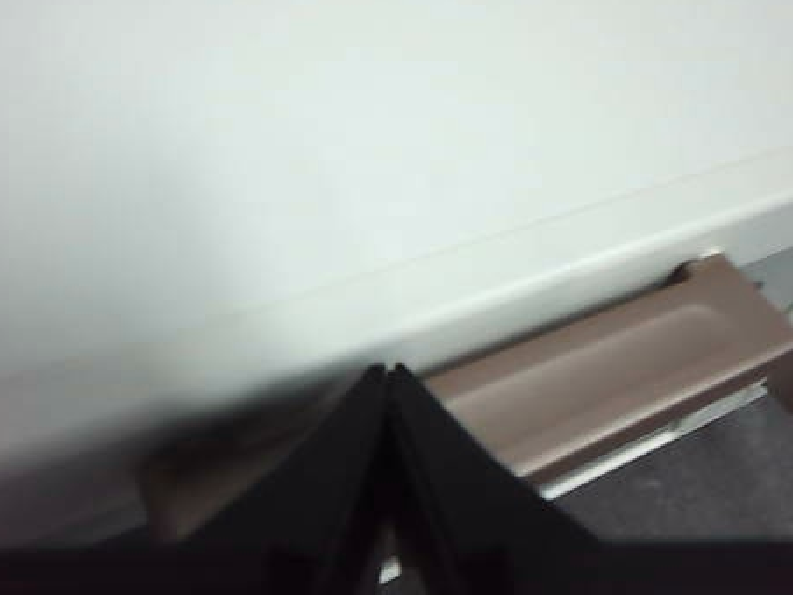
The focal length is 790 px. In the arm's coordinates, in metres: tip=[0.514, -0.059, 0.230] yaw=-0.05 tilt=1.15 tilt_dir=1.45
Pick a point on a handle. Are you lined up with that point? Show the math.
Handle: pixel (602, 369)
Going straight down, the gripper lands at: (392, 427)
Gap right in the picture ≈ 0.042 m
Gap up in the picture ≈ 0.022 m
Picture right, in the arm's axes = (cos(yaw), sin(yaw)) = (cos(-0.05), sin(-0.05)) = (0.999, -0.050)
Picture up, in the arm's axes = (-sin(yaw), cos(yaw)) = (0.050, 0.999)
Move = gap right · picture right + gap up · picture up = 0.042 · (0.999, -0.050) + 0.022 · (0.050, 0.999) = (0.043, 0.020) m
Goal = tip + move = (0.514, -0.059) + (0.043, 0.020) = (0.557, -0.039) m
Length of the move = √(0.043² + 0.020²) = 0.047 m
Lined up (within 0.02 m)? 0.047 ≥ 0.02, so no
